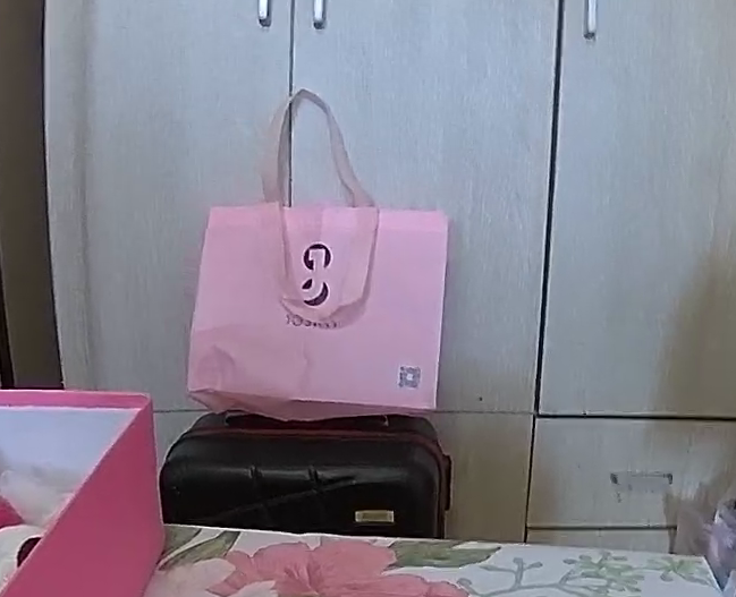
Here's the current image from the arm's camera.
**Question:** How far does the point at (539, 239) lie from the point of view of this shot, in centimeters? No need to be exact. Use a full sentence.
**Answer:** From the viewpoint of this photo, the point at (539, 239) is 115 cm away.

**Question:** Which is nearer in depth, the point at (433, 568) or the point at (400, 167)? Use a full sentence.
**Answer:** The nearer to the camera, of the point at (433, 568) and the point at (400, 167), is the point at (433, 568).

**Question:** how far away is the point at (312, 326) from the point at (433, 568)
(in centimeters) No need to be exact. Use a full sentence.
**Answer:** The point at (433, 568) and the point at (312, 326) are 56 cm apart.

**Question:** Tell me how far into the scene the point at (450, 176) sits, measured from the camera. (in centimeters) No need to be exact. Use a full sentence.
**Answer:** From the lens, the point at (450, 176) is about 114 cm away.

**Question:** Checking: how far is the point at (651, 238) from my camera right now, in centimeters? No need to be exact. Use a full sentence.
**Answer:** The camera is separated from the point at (651, 238) by 115 cm.

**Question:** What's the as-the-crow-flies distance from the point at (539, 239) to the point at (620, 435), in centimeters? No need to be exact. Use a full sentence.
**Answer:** Between the point at (539, 239) and the point at (620, 435), the distance is 32 cm.

